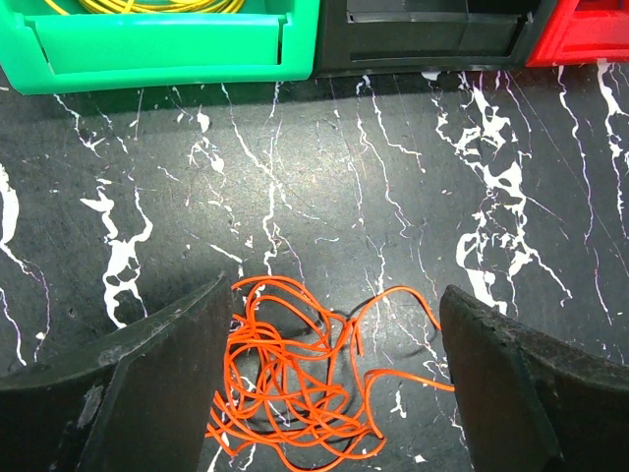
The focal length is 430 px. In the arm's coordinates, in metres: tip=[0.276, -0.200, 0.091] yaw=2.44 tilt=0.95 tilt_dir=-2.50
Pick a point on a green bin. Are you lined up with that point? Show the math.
Green bin: at (85, 51)
Spot straight below the gripper: (291, 279)
Offset right in the image ≈ -0.088 m
Offset up in the image ≈ 0.088 m
Image right, in the arm's axes = (cos(yaw), sin(yaw)) = (cos(2.44), sin(2.44)) = (-0.764, 0.645)
Image up, in the arm's axes = (-sin(yaw), cos(yaw)) = (-0.645, -0.764)
Move = offset right · image right + offset up · image up = -0.088 · (-0.764, 0.645) + 0.088 · (-0.645, -0.764) = (0.010, -0.124) m
Target = tip + move = (0.276, -0.200) + (0.010, -0.124) = (0.286, -0.324) m
Length of the move = √(0.010² + (-0.124)²) = 0.124 m
Lined up (within 0.02 m)? 0.124 ≥ 0.02, so no
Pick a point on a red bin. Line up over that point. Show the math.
Red bin: at (614, 29)
Spot straight below the gripper: (291, 279)
Offset right in the image ≈ 0.170 m
Offset up in the image ≈ 0.136 m
Image right, in the arm's axes = (cos(yaw), sin(yaw)) = (cos(2.44), sin(2.44)) = (-0.764, 0.645)
Image up, in the arm's axes = (-sin(yaw), cos(yaw)) = (-0.645, -0.764)
Move = offset right · image right + offset up · image up = 0.170 · (-0.764, 0.645) + 0.136 · (-0.645, -0.764) = (-0.218, 0.006) m
Target = tip + move = (0.276, -0.200) + (-0.218, 0.006) = (0.058, -0.194) m
Length of the move = √((-0.218)² + 0.006²) = 0.218 m
Lined up already (within 0.02 m)? 0.218 ≥ 0.02, so no
